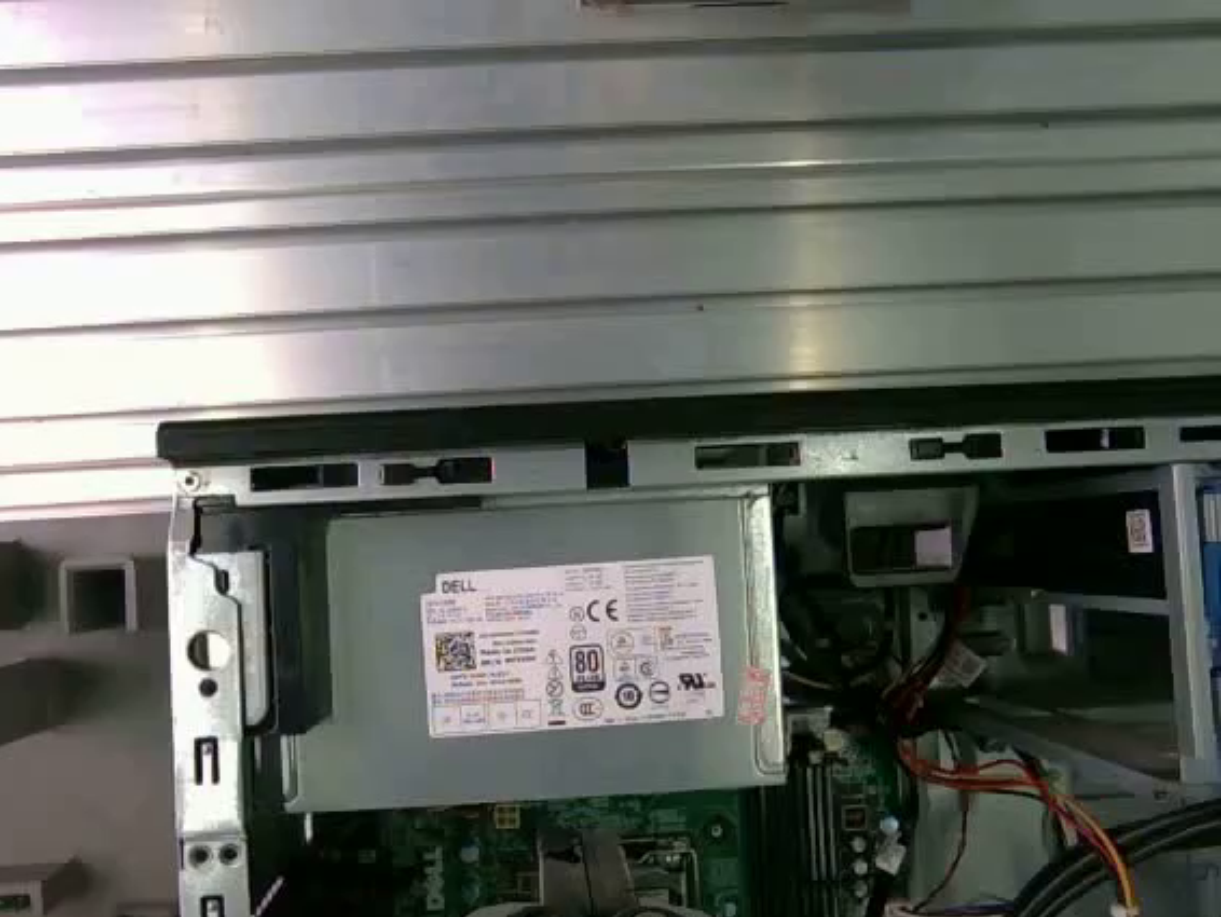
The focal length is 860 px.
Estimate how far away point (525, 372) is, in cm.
38.5
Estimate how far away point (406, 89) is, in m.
0.388
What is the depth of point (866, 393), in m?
0.218
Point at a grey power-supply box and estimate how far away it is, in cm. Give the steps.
Position in the image: (533, 648)
Endpoints: (332, 662), (776, 635)
Span in pixels = sqrt((776 - 332)**2 + (662 - 635)**2) = 445 px
Physical span ~ 11.6 cm
Depth = focal length * physical span / span in pixels = 860 * 11.6 / 445 = 22.4 cm
